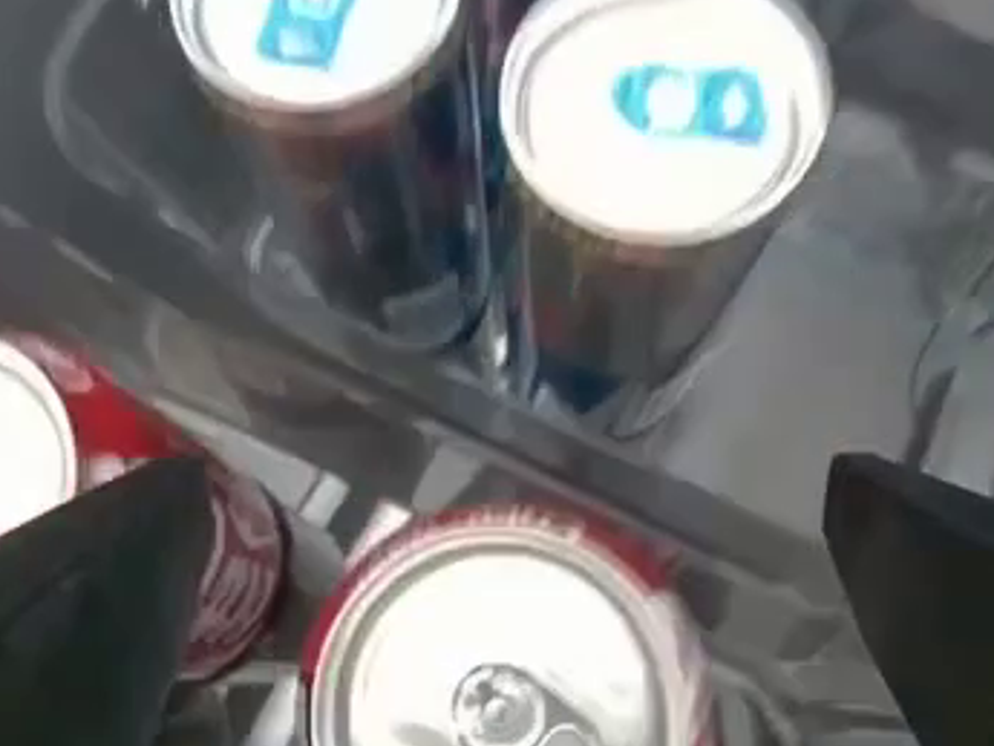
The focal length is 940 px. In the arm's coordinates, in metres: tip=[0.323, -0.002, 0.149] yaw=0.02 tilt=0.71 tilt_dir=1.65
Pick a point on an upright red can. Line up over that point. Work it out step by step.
Upright red can: at (508, 689)
Where the gripper would land: (523, 541)
Offset right in the picture ≈ -0.002 m
Offset up in the picture ≈ -0.020 m
Picture right, in the arm's axes = (cos(yaw), sin(yaw)) = (cos(0.02), sin(0.02)) = (1.000, 0.020)
Picture up, in the arm's axes = (-sin(yaw), cos(yaw)) = (-0.020, 1.000)
Move = offset right × picture right + offset up × picture up = -0.002 × (1.000, 0.020) + (-0.020) × (-0.020, 1.000) = (-0.002, -0.020) m
New position = tip + move = (0.323, -0.002) + (-0.002, -0.020) = (0.321, -0.022) m
Length of the move = √((-0.002)² + (-0.020)²) = 0.02010 m
Lined up already (within 0.02 m)? 0.02010 ≥ 0.02, so no
